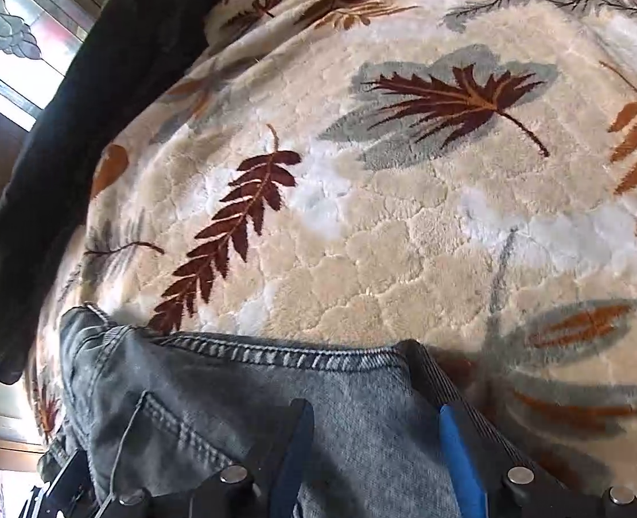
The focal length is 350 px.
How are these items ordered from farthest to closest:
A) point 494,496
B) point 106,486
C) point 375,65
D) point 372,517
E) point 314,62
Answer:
point 314,62
point 375,65
point 106,486
point 372,517
point 494,496

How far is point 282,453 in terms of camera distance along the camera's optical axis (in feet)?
0.269

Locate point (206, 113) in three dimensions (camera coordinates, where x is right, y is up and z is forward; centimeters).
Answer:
(-10.7, 13.7, 30.0)

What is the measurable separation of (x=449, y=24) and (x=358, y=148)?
16.4cm

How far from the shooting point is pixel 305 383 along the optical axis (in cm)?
15.3

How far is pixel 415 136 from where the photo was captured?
20.2cm

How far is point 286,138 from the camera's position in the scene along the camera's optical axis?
0.254 metres

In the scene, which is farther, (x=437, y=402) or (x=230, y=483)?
(x=437, y=402)

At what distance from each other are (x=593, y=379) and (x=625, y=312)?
0.036 metres

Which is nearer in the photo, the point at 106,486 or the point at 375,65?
the point at 106,486

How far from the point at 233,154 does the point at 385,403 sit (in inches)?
8.84

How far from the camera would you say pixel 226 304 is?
21.4 centimetres

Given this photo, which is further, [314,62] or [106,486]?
[314,62]

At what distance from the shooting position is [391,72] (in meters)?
0.242

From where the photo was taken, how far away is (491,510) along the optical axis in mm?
54

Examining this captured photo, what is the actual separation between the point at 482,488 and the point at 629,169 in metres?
0.183

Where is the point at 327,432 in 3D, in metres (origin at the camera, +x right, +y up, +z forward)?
(0.003, -0.073, 0.138)

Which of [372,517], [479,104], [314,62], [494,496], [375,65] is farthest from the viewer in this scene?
[314,62]

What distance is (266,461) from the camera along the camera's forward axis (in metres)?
0.078

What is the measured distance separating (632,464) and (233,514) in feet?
0.512

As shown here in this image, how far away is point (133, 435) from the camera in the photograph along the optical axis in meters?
0.148

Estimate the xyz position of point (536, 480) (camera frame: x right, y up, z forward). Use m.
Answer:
(0.049, -0.050, 0.057)

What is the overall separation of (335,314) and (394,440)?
0.073 meters
